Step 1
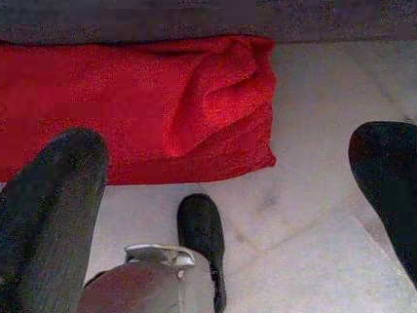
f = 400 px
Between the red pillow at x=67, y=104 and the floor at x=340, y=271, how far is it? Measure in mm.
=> About 474 millimetres.
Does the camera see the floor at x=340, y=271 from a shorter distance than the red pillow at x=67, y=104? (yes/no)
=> No.
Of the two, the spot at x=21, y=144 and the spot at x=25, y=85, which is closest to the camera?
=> The spot at x=25, y=85.
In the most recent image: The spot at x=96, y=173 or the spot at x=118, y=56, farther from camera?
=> The spot at x=118, y=56.
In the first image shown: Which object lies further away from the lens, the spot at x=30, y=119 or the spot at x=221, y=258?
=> The spot at x=221, y=258.
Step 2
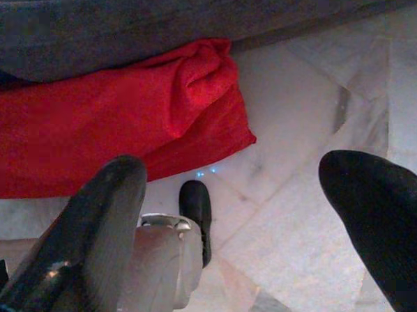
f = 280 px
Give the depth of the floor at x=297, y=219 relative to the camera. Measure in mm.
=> About 606 millimetres.
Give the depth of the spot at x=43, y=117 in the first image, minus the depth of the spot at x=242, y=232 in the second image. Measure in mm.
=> -246 millimetres.
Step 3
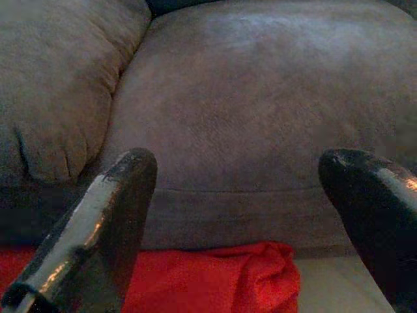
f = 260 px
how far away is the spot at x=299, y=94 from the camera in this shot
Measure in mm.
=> About 323 millimetres.
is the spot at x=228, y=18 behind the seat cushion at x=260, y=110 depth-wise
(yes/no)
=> Yes.
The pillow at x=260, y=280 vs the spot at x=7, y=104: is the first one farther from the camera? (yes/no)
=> Yes.
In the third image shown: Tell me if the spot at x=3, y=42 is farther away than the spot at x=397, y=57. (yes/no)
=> No.
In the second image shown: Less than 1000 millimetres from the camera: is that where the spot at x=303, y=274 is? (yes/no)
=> Yes.
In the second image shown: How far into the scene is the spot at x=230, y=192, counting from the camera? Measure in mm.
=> About 628 millimetres.
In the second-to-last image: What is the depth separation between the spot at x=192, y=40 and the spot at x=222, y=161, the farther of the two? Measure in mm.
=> About 296 millimetres.
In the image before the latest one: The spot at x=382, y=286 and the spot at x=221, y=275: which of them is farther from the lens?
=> The spot at x=221, y=275.
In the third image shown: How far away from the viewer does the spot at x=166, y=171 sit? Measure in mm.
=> About 304 millimetres.
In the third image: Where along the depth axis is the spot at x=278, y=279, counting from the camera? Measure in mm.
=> About 337 millimetres.
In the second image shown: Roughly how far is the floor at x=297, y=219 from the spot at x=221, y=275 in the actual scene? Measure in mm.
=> About 206 millimetres.
